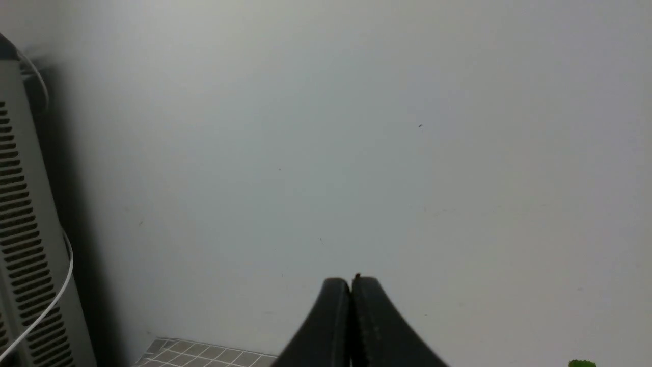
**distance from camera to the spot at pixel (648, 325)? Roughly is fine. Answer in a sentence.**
From where the picture was taken, the spot at pixel (648, 325) is about 11 centimetres away.

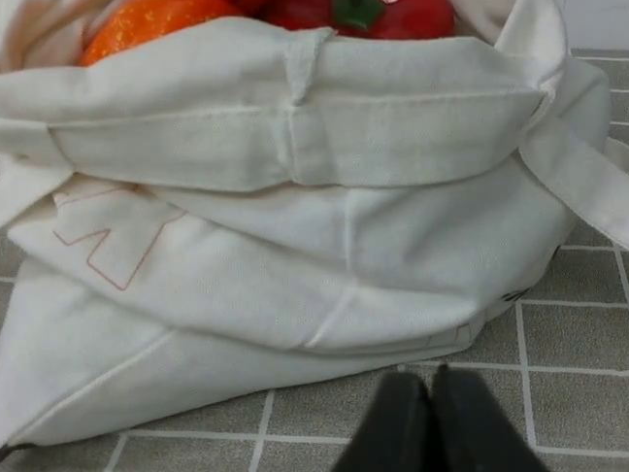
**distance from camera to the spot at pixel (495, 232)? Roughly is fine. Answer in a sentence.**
From where the picture was taken, the spot at pixel (495, 232) is about 30 centimetres away.

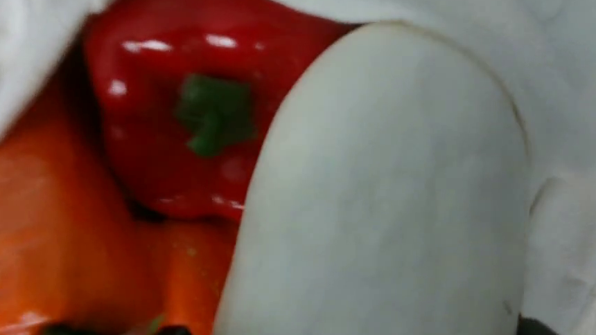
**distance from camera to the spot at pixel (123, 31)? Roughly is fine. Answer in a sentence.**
From where the picture was taken, the spot at pixel (123, 31) is about 16 centimetres away.

